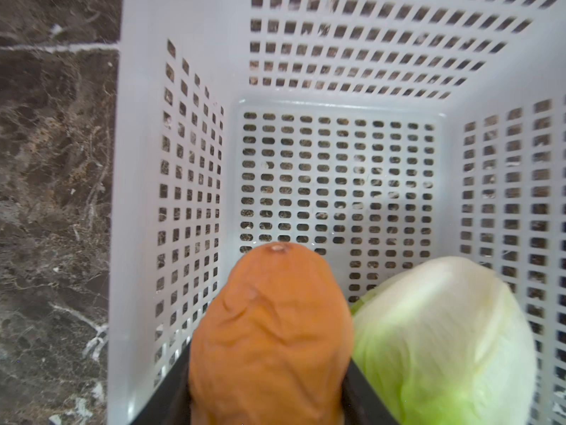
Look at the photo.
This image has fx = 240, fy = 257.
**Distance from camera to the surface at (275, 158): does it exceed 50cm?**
No

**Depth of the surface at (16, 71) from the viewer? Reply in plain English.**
Somewhere near 17.3cm.

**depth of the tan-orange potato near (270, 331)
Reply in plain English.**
Approximately 6.7cm.

